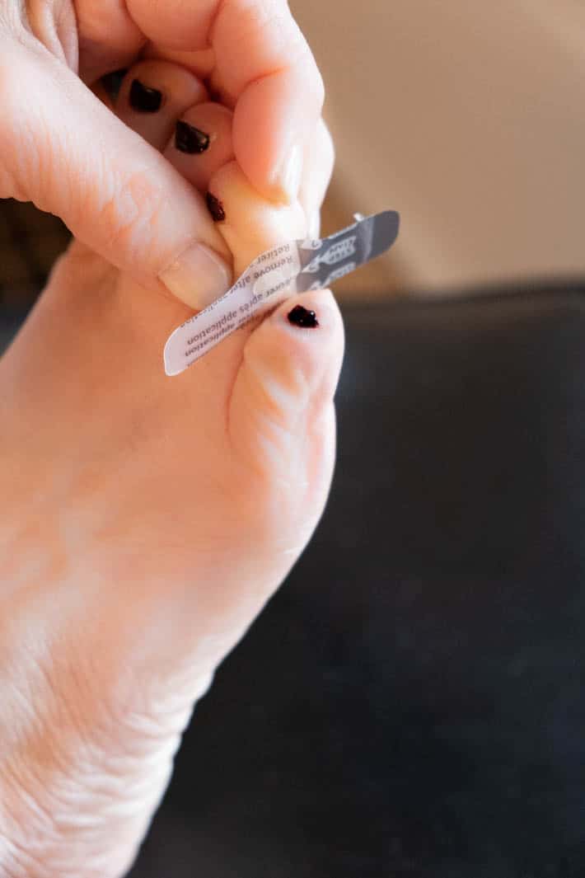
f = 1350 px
[request] Distance, the transparent plastic film seen at x=280, y=283 to the spot at x=208, y=413, in cm? Format: JSON
[reply] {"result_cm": 3.8}
[request] please estimate depth for the transparent plastic film
Use cm. Format: JSON
[reply] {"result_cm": 28.0}
[request] Guess how far the spot at x=214, y=318 is from the lens. Use cm. Format: JSON
[reply] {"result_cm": 27.1}
[request] Which one is less deep in the scene, the spot at x=100, y=652 or the spot at x=176, y=9? Format: JSON
[reply] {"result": "spot at x=176, y=9"}
[request] I'd like the distance from the camera to the spot at x=208, y=413. Use cm. Format: JSON
[reply] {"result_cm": 30.2}
[request] I'd like to know the distance between the spot at x=100, y=652 and the spot at x=176, y=9. Use cm. Format: JSON
[reply] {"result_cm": 15.1}
